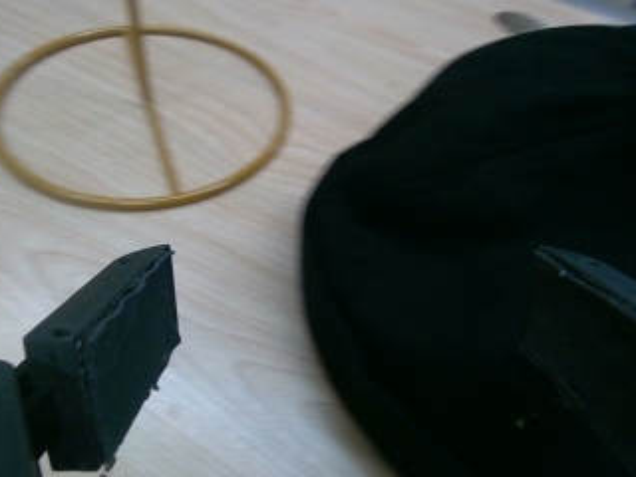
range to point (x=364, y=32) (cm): 32.8
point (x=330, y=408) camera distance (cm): 15.6
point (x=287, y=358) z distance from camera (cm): 16.5
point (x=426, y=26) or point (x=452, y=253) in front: point (x=452, y=253)
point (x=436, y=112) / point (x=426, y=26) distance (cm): 24.7
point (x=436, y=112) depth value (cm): 14.4
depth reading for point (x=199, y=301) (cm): 17.4
